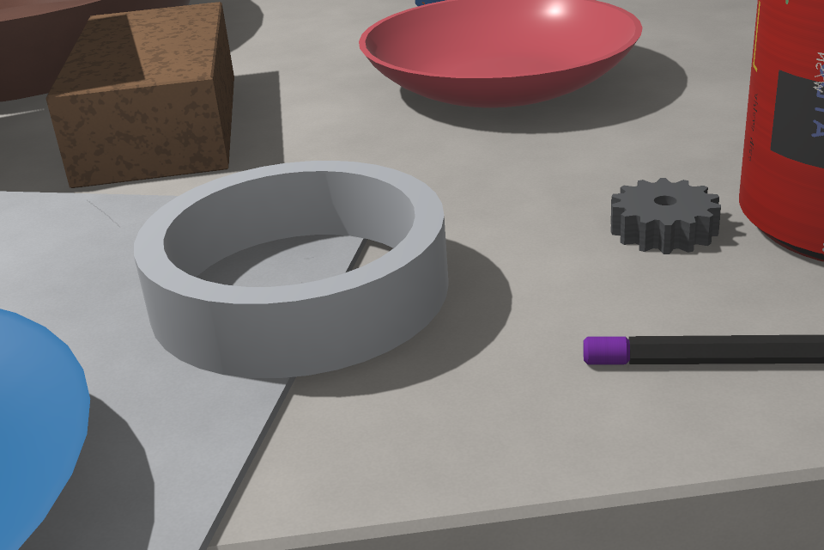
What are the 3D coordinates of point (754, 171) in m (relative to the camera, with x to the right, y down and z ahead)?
(0.109, -0.033, 0.321)

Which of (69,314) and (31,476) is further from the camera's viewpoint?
(69,314)

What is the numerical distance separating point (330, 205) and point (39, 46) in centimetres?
23.1

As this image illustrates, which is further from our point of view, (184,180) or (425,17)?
(425,17)

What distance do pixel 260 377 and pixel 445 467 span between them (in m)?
0.063

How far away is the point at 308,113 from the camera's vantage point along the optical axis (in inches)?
18.24

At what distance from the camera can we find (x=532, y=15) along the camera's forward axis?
513 mm

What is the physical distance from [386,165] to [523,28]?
5.89 inches

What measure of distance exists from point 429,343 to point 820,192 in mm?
124

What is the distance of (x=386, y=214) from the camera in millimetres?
333

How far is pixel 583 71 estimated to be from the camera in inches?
16.47

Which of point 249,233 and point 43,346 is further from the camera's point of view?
point 249,233

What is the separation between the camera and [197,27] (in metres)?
0.457

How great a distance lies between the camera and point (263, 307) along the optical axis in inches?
10.47

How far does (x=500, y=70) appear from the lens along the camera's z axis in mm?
484

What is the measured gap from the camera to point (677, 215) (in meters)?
0.327

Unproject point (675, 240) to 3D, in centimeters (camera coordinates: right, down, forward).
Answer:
(8.6, -1.1, 32.7)
